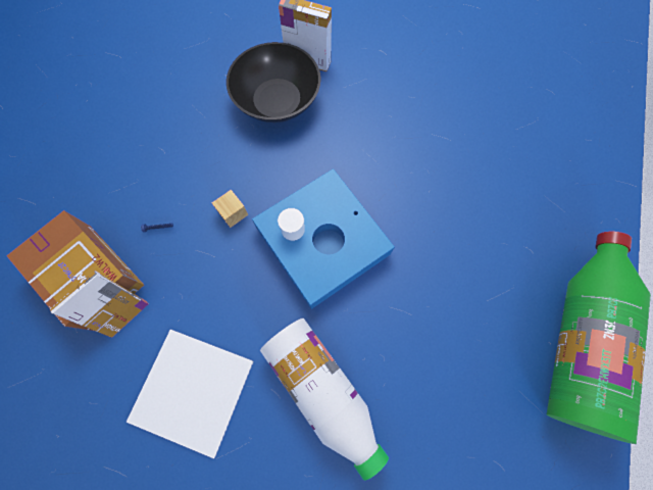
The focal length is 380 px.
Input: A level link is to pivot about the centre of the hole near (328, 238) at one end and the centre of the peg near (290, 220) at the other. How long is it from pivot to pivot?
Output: 4.0 cm.
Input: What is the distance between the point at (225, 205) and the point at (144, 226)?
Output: 10.1 cm.
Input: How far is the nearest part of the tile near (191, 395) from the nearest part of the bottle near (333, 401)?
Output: 2.1 cm.
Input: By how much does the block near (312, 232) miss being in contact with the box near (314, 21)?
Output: 16.3 cm.
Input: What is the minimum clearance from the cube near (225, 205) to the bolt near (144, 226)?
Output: 5.3 cm.
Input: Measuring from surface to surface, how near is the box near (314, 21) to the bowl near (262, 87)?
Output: 0.6 cm.
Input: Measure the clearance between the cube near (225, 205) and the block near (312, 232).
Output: 2.0 cm.
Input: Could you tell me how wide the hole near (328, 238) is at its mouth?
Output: 3.6 cm.
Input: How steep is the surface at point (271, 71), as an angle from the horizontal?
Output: 41 deg.
